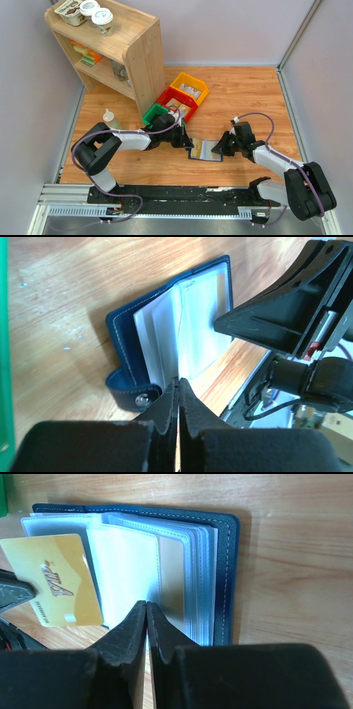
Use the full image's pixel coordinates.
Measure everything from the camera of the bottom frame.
How far forward of the tool tip is the gold credit card at [54, 581], along the tool axis (mm)? Reply in plain English.

Close to 27 millimetres.

If I wanted my jaws lined up with the navy card holder at [227, 566], how far would I slide sideways (mm)? Reply in plain English.

From here, 41 millimetres to the right.

The gold credit card at [54, 581] left of the gripper?

yes

